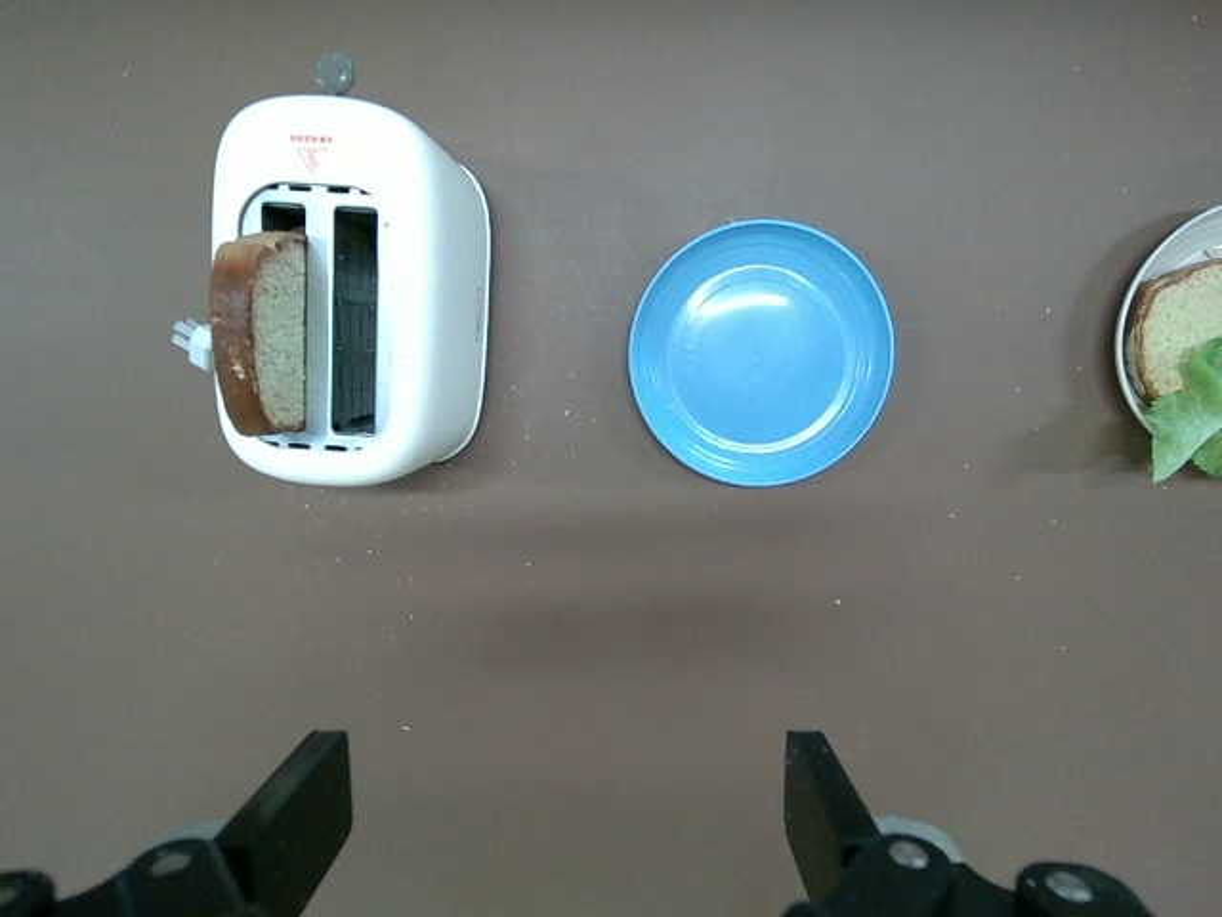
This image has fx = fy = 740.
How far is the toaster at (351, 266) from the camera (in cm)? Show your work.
Actual size ≈ 21.7 cm
Edge pixels: (351, 100), (351, 484)
Size in the image = 484 - 100 = 384 px
Distance from the camera = focal length × actual size / size in the image = 740 × 21.7 / 384 = 41.8 cm
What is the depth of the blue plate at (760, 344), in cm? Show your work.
Actual size ≈ 19.9 cm
Edge pixels: (760, 220), (760, 486)
Size in the image = 486 - 220 = 266 px
Distance from the camera = focal length × actual size / size in the image = 740 × 19.9 / 266 = 55.4 cm
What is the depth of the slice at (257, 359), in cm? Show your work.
Actual size ≈ 10.1 cm
Edge pixels: (257, 234), (257, 434)
Size in the image = 434 - 234 = 200 px
Distance from the camera = focal length × actual size / size in the image = 740 × 10.1 / 200 = 37.4 cm
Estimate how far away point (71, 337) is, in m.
0.589
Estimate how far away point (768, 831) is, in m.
0.642
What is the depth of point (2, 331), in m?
0.589
